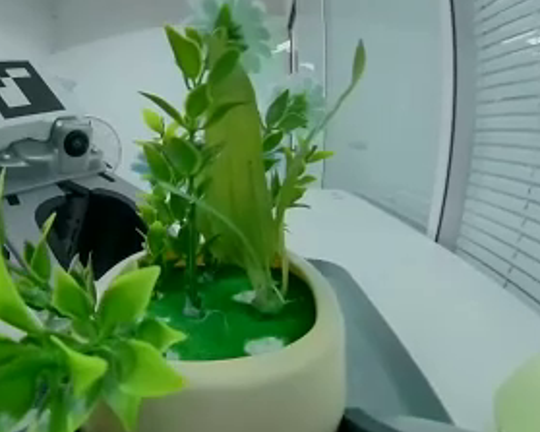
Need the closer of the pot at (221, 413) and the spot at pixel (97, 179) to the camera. The pot at (221, 413).
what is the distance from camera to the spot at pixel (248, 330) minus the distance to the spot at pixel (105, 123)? About -268.4 centimeters.
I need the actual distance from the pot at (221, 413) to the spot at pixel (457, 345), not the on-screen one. About 25.6 centimeters.
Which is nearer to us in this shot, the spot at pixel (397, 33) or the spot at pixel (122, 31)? The spot at pixel (397, 33).
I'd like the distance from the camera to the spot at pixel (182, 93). About 297.2 centimeters.
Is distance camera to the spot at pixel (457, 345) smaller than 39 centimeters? Yes.
